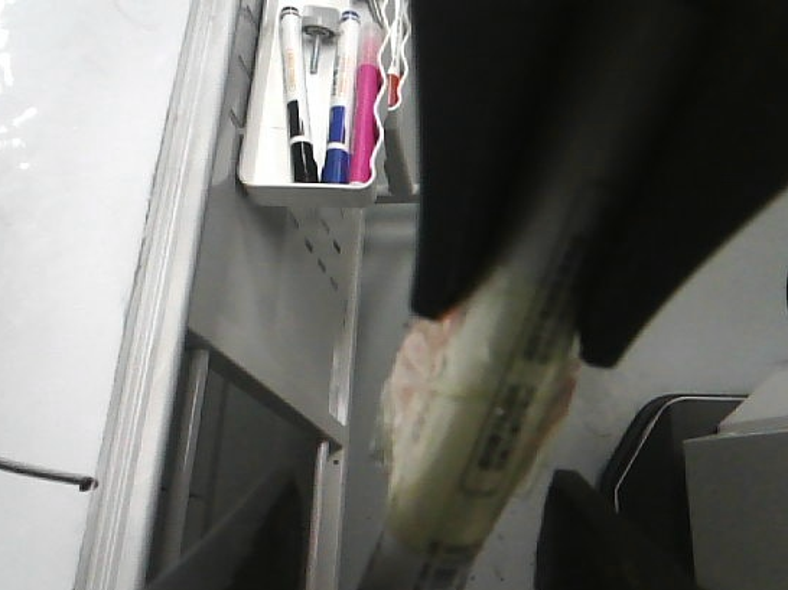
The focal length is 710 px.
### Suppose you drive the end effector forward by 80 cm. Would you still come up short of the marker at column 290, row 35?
nope

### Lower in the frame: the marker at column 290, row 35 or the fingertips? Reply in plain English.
The fingertips are lower in the frame.

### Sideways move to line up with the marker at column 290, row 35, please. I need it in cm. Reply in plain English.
8.2 cm left, more or less.

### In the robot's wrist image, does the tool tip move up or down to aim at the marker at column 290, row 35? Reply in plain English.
Nudge it up.

